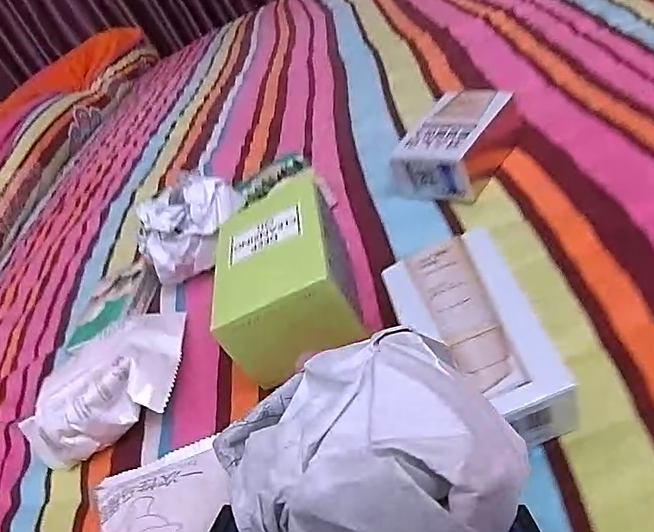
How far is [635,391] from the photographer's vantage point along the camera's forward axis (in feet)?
0.530

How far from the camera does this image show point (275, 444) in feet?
0.305

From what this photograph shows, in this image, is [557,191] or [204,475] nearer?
[204,475]

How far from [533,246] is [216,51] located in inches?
38.67

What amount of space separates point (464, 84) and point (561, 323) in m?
0.268

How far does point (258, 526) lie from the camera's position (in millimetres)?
85

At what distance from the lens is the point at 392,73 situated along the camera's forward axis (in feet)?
1.553

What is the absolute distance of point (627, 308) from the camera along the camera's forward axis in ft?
0.617

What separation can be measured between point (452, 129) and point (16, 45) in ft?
10.192

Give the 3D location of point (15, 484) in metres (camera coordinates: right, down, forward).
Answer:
(-0.214, 0.132, 0.289)

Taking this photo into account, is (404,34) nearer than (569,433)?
No

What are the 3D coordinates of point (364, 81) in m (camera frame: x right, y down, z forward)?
(0.033, -0.179, 0.486)

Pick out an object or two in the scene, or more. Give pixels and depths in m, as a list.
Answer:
- small white-orange box (454,147): 0.272 m
- long white box (497,332): 0.170 m
- lime-green cube box (277,284): 0.215 m
- crumpled grey-white paper ball (376,478): 0.078 m

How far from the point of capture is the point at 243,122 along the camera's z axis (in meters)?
0.543

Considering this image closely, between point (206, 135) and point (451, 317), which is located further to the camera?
point (206, 135)

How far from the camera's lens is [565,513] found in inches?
5.59

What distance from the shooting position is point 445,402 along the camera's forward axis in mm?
91

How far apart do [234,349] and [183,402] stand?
0.218 ft
